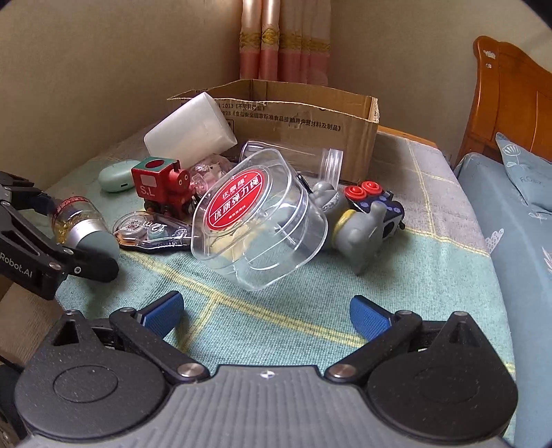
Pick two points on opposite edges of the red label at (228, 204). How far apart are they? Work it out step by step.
Physical size ≈ 4.4 cm
Edges: (207, 226), (261, 172)
Size in pixels = √((261 - 207)² + (226 - 172)²) = 76 px
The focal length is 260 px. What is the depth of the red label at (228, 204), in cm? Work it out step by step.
Depth = focal length × physical size / size in pixels = 260 × 4.4 / 76 = 15.1 cm
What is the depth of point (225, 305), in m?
0.152
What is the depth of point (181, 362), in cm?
6.0
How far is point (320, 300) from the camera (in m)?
0.157
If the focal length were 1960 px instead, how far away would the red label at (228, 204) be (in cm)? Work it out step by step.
Depth = focal length × physical size / size in pixels = 1960 × 4.4 / 76 = 113.5 cm
